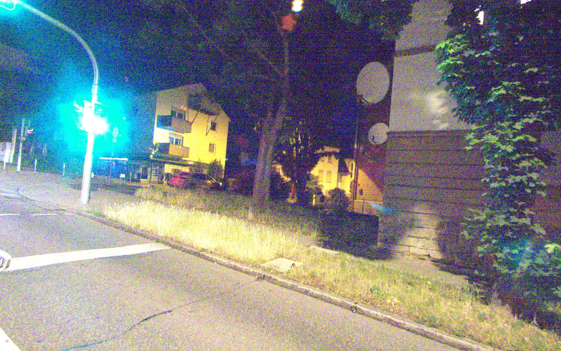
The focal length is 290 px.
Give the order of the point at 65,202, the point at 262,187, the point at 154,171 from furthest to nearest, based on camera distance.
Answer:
the point at 154,171
the point at 262,187
the point at 65,202

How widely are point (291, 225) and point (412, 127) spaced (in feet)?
15.3

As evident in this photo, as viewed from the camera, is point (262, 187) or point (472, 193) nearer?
point (472, 193)

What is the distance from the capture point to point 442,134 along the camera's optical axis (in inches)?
264

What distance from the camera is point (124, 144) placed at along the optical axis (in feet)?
104

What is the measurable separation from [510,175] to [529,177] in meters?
0.34

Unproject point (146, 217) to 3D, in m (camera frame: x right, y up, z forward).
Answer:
(-3.34, -0.80, 7.09)

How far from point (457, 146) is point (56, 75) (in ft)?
93.9

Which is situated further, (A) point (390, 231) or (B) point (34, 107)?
(B) point (34, 107)

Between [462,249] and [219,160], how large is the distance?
3357 cm

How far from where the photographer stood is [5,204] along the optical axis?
8030 mm

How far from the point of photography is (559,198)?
5573 mm

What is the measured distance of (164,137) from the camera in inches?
1190

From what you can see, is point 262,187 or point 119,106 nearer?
point 262,187

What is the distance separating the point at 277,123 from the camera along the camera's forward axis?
1159 centimetres

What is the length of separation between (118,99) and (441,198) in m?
35.5

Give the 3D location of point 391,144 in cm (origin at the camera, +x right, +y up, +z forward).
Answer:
(278, 96, 730)

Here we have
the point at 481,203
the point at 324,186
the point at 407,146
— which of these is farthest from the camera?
the point at 324,186

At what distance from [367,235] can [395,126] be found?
12.6 ft

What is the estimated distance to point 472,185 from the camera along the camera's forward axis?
6365 millimetres

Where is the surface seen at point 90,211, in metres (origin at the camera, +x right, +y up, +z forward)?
(-5.25, -0.73, 7.90)

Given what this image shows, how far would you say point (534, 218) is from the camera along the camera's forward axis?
3.86m

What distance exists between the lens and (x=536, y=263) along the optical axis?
3.55m
